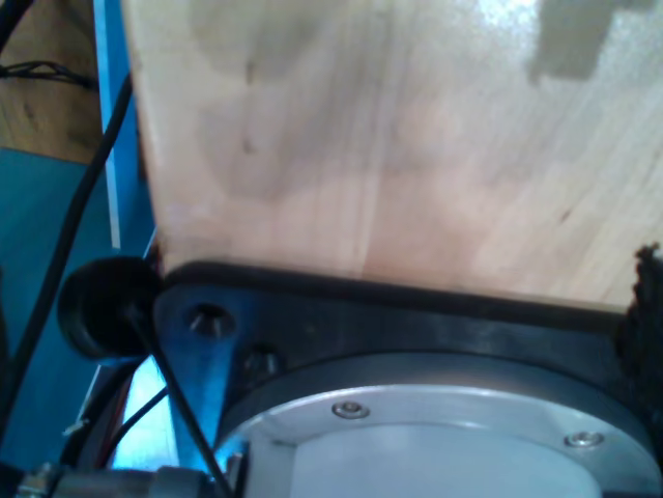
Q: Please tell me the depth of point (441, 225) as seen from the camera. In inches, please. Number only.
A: 4.9
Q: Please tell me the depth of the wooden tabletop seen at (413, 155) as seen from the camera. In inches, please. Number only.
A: 4.4
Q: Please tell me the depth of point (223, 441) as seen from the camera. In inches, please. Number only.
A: 6.3
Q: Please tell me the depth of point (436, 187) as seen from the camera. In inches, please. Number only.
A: 4.6
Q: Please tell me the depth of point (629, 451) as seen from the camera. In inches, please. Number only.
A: 5.8
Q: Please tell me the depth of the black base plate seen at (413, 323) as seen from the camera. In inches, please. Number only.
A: 5.4
